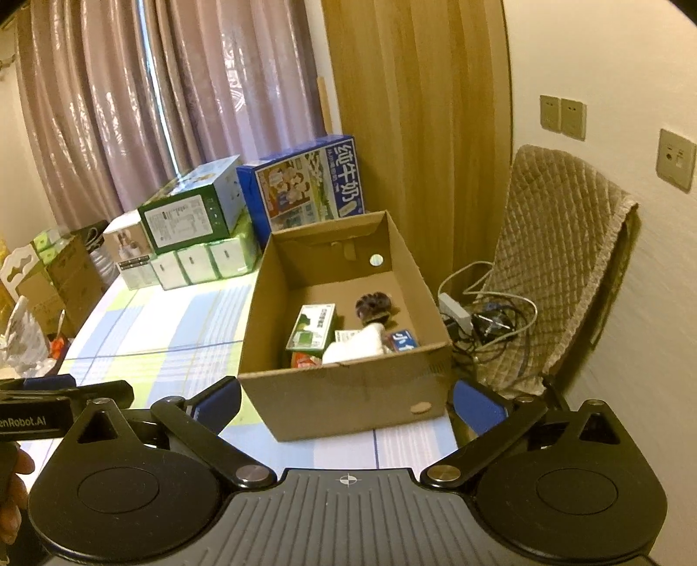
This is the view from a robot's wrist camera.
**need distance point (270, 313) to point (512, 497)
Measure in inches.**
18

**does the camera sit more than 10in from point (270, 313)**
Yes

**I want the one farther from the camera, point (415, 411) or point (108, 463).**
point (415, 411)

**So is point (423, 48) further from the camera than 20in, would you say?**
Yes

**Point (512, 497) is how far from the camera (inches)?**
2

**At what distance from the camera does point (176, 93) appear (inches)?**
48

